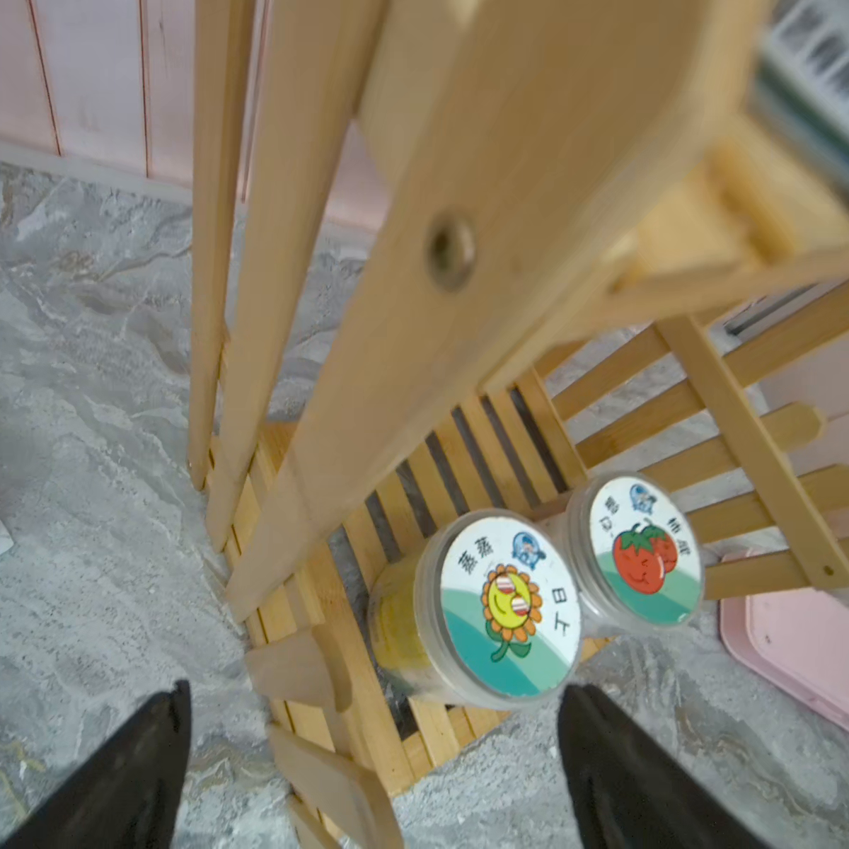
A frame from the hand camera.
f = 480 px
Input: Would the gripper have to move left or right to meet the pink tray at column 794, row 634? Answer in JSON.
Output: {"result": "right"}
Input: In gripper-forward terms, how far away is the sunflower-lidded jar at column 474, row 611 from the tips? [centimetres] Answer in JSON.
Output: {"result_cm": 9.2}
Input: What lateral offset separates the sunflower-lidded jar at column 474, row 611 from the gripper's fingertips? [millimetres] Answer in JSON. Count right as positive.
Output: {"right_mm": 44}
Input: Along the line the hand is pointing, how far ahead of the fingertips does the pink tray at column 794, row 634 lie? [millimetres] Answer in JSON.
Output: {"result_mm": 206}
